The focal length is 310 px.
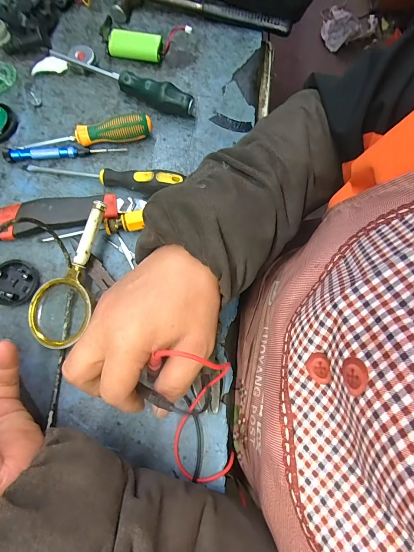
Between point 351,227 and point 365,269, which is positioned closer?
point 365,269

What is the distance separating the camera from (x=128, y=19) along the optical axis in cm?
44.6

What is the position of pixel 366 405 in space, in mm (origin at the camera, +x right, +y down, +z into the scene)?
(69, 56, 136)

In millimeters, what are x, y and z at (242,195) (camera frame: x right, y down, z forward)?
(29, -65, 254)

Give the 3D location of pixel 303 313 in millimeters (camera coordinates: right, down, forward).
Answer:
(59, 23, 193)

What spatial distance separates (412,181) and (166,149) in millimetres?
285

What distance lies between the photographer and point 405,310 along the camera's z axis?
0.448ft

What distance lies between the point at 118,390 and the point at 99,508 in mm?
67

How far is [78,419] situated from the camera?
0.30 metres

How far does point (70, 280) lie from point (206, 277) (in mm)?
154

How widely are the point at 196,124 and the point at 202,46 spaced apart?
13.5 cm

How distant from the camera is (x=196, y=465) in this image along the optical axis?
0.29 m

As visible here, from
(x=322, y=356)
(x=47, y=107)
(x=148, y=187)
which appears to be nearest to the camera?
(x=322, y=356)

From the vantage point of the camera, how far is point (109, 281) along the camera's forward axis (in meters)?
0.33

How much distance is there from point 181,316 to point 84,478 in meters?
0.12

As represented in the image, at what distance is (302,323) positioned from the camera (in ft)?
0.61

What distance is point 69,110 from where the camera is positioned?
0.40m

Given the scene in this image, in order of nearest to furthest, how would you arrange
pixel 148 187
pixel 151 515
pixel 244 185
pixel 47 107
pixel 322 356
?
pixel 322 356, pixel 151 515, pixel 244 185, pixel 148 187, pixel 47 107

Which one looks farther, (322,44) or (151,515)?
(322,44)

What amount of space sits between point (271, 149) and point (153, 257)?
139 millimetres

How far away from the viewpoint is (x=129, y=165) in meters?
0.38

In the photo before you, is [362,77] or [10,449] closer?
[10,449]

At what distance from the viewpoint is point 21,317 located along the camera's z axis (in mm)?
325
